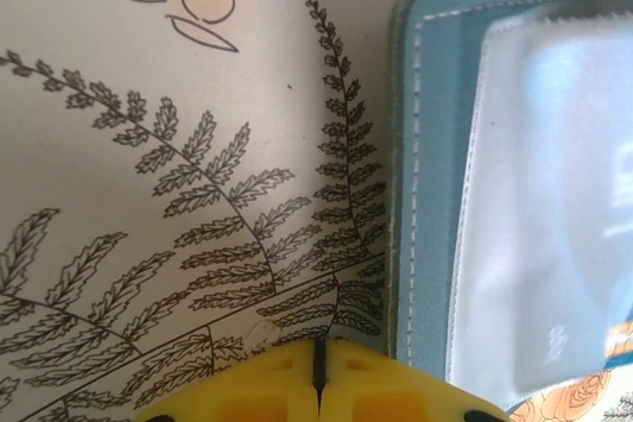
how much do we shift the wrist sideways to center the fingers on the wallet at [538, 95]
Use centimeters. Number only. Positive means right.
+4
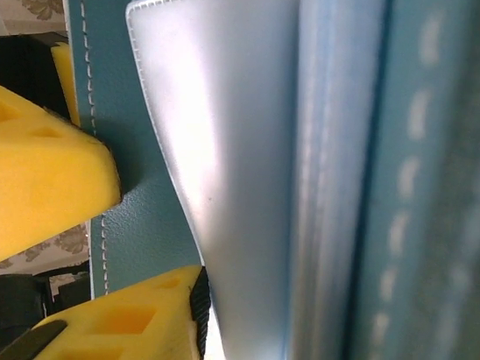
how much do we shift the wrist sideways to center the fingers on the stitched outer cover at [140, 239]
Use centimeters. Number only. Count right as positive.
-3
